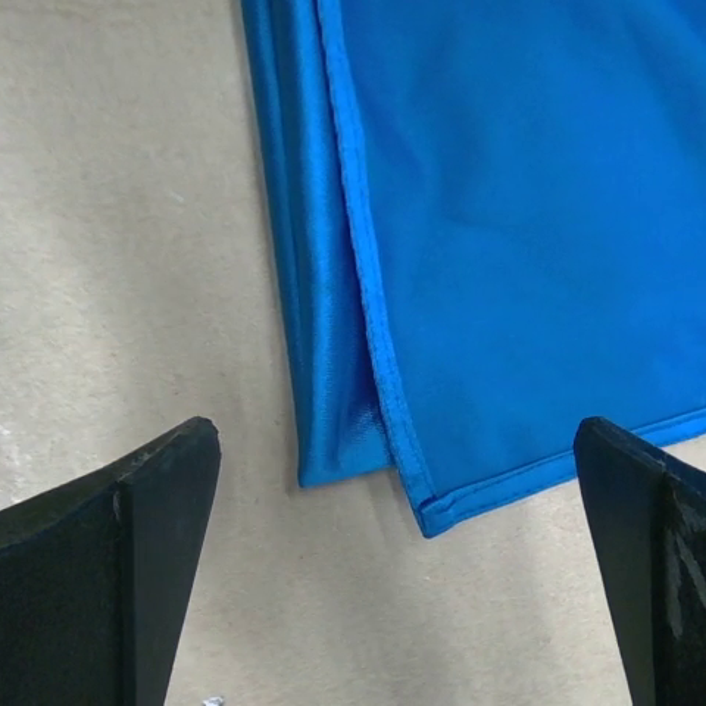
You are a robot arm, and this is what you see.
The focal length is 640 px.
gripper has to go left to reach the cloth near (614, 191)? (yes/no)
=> no
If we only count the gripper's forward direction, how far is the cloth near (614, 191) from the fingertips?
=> 3.2 inches
